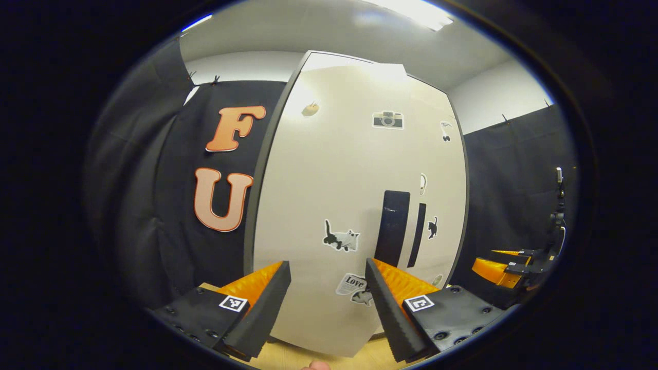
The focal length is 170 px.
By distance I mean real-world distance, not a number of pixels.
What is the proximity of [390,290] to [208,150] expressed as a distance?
88.2 cm

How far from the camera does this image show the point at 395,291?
0.084 meters

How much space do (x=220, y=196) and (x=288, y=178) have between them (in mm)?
578

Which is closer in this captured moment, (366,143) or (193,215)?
(366,143)

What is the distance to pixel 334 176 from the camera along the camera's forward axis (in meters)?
0.257

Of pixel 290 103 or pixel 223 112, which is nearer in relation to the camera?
pixel 290 103

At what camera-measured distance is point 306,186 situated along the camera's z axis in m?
0.253

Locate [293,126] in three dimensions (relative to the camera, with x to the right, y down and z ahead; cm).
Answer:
(-5.9, -12.3, 26.6)

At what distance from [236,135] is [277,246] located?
69.3 cm

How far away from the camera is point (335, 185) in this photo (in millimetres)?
255

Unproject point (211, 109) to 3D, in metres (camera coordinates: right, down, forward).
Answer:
(-0.644, -0.499, 0.648)

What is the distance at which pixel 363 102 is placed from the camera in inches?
10.86

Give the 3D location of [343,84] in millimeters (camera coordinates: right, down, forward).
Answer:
(34, -252, 283)

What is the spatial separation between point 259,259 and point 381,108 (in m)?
0.381

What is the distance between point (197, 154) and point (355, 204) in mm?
820

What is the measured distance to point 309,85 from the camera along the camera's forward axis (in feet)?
0.922

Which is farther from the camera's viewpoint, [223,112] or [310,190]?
[223,112]

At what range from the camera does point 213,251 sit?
61.5 centimetres

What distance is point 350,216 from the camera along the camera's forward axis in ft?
0.819

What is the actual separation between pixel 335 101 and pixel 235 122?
0.650 metres

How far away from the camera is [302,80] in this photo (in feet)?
0.927
